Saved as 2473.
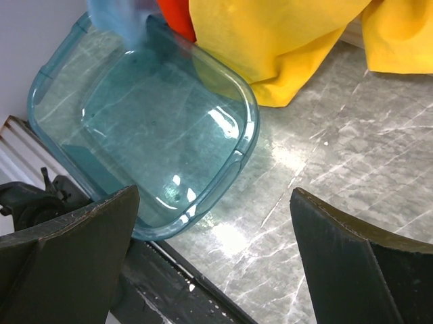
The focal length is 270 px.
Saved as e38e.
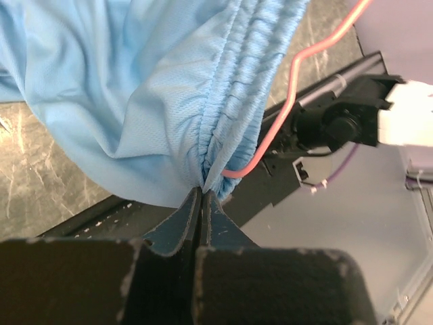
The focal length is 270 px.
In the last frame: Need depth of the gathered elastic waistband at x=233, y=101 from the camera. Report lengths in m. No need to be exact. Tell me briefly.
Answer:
Somewhere near 0.14 m.
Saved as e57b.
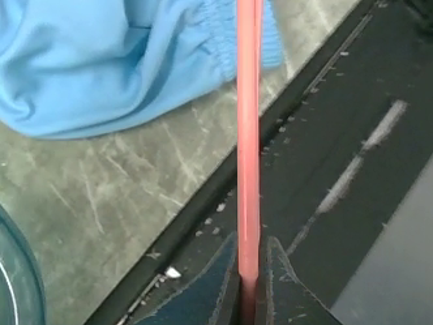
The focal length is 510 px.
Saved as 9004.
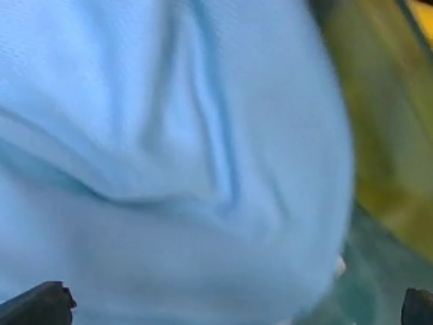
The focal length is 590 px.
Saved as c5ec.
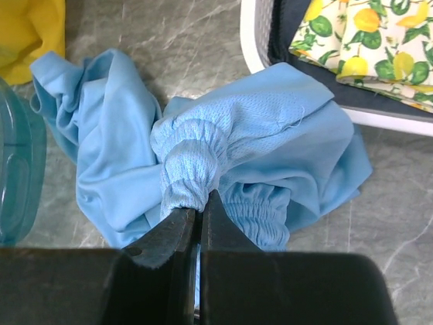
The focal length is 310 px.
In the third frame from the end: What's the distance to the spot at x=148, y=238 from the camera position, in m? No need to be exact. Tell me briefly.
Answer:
Estimated at 0.37 m.
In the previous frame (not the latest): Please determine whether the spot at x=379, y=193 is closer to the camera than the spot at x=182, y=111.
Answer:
No
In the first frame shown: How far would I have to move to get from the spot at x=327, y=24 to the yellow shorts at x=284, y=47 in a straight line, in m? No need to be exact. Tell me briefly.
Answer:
About 0.07 m apart.
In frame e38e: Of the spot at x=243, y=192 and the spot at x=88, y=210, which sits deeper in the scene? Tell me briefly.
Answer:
The more distant is the spot at x=243, y=192.
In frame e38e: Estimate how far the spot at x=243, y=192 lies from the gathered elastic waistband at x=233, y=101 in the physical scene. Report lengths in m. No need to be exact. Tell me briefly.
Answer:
Somewhere around 0.26 m.
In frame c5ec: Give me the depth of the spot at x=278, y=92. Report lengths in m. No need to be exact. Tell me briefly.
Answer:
Approximately 0.16 m.
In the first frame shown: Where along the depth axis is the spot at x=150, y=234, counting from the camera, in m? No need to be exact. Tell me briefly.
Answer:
0.33 m from the camera.
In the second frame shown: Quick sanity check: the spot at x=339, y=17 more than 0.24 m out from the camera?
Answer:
Yes
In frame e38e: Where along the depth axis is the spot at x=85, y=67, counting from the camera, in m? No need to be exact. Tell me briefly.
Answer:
It's about 0.26 m away.
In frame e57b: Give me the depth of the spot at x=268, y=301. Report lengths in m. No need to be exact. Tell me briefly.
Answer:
Roughly 0.09 m.
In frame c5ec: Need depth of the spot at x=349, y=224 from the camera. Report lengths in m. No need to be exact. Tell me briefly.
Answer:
0.32 m or so.
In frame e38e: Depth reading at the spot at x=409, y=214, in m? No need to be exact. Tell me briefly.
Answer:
Maybe 0.61 m.
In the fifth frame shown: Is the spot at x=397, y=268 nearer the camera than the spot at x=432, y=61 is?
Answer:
No
